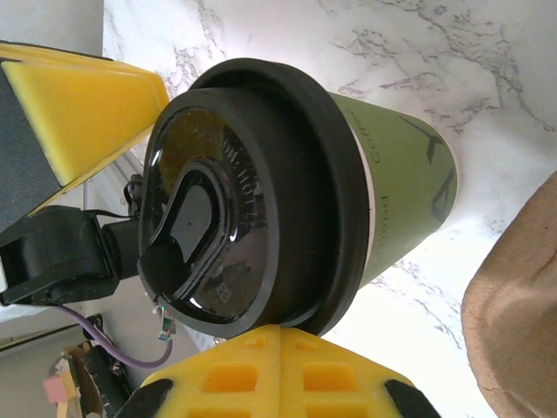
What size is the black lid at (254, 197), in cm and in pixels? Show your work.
Actual size ≈ 7.0 cm
Opposite edges: (252, 327), (258, 61)
Apparent size = √((258 - 252)² + (327 - 61)²) = 266 px
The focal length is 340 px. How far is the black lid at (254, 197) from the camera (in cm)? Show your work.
Distance from the camera = focal length × actual size / apparent size = 340 × 7.0 / 266 = 8.9 cm
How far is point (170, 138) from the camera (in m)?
0.110
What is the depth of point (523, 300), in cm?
10.7
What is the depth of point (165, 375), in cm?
6.5
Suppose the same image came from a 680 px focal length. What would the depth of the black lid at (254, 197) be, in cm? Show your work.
Distance from the camera = focal length × actual size / apparent size = 680 × 7.0 / 266 = 17.9 cm
